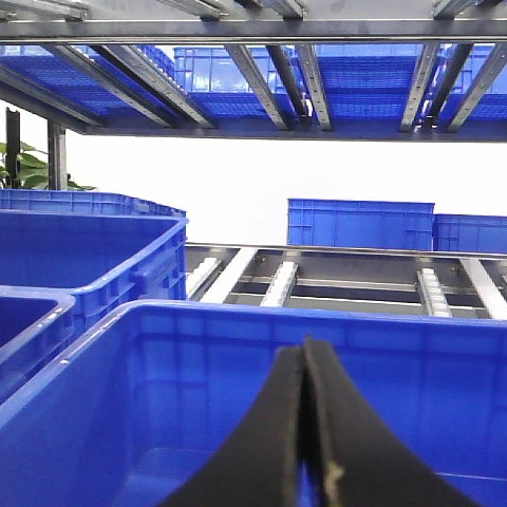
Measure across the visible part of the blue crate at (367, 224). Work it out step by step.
Actual span: about 43.2 cm
Edges: (289, 221), (431, 226)
Span in pixels = sqrt((431 - 289)^2 + (226 - 221)^2) = 142 px
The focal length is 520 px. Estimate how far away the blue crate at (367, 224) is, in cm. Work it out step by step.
Depth = focal length * actual span / span in pixels = 520 * 43.2 / 142 = 158.2 cm
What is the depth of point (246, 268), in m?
1.10
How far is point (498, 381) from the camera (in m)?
0.47
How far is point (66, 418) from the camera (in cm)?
38.9
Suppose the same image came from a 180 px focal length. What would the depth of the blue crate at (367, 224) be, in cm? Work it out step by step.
Depth = focal length * actual span / span in pixels = 180 * 43.2 / 142 = 54.8 cm
